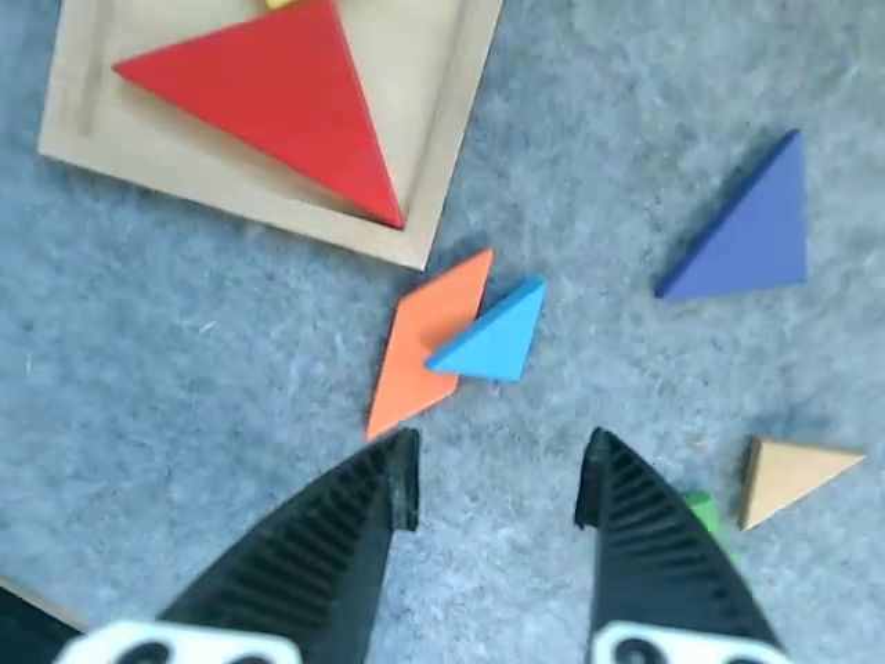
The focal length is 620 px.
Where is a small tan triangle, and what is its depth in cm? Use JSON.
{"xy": [791, 475], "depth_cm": 21.1}
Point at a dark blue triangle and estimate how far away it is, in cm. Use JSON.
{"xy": [747, 228], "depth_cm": 19.6}
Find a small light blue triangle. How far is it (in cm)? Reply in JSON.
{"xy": [487, 336], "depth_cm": 19.3}
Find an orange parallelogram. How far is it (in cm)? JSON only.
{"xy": [432, 342], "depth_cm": 20.0}
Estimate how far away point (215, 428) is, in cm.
21.1
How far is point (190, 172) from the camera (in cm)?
19.1
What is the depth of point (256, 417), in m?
0.211
